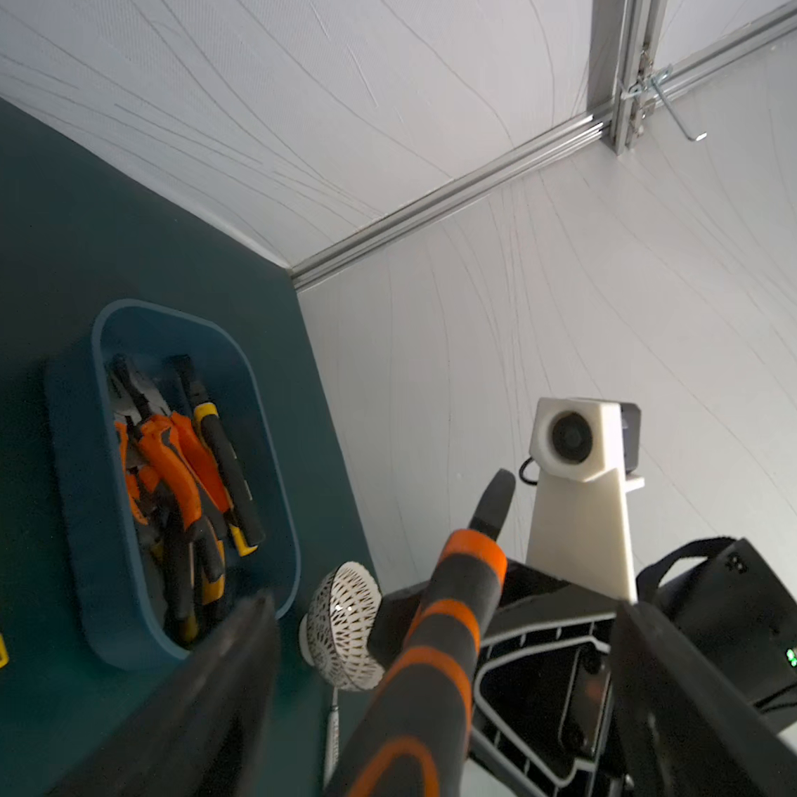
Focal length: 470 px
Q1. Is the blue storage box at (x=100, y=525) inside 10 centimetres of the manipulator's finger tips? Answer yes or no.
A1. No.

